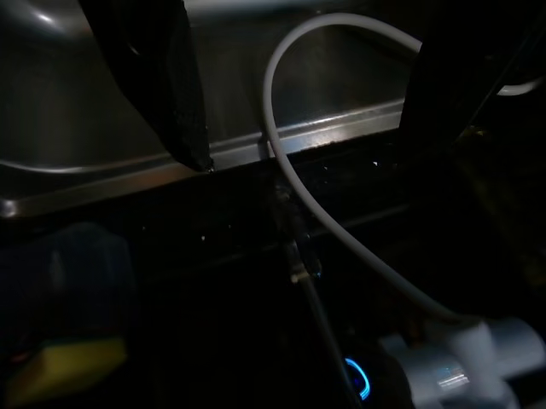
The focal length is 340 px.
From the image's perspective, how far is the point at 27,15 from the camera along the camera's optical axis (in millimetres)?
314

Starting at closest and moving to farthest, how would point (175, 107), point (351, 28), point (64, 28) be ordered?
1. point (175, 107)
2. point (64, 28)
3. point (351, 28)

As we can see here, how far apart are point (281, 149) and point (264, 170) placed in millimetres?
39

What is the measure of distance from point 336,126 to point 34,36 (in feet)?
1.03

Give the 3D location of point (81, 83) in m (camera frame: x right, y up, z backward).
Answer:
(-0.191, 0.126, -0.336)

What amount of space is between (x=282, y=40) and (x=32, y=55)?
9.57 inches

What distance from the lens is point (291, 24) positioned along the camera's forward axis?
1.240ft

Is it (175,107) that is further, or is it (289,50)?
(289,50)

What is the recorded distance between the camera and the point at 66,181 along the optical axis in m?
0.33

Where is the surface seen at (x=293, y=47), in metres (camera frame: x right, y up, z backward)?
(0.022, 0.180, -0.372)

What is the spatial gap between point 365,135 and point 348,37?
111 millimetres

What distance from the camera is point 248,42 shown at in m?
0.37

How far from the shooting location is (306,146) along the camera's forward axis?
37.1cm

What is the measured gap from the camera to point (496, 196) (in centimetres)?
42.2

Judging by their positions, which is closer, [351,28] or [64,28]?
[64,28]

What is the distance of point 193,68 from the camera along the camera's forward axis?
0.256ft

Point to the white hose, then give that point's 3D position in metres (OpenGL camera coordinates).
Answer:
(290, 171), at (0.018, 0.038, -0.340)

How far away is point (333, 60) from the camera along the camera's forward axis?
382 mm
